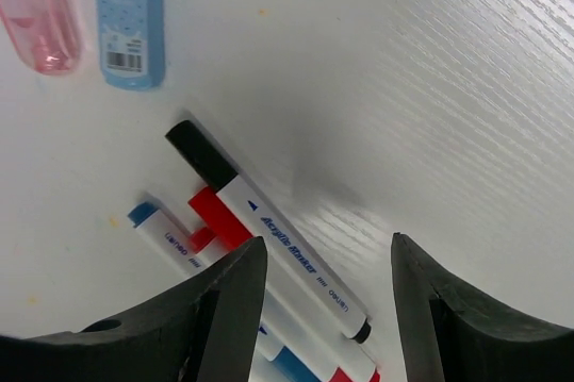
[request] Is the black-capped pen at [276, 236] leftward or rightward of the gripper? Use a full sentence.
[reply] Relative to the gripper, the black-capped pen at [276, 236] is on the left.
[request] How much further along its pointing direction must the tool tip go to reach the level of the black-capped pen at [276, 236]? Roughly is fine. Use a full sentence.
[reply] The axial distance from the jaws to the black-capped pen at [276, 236] is 2 centimeters.
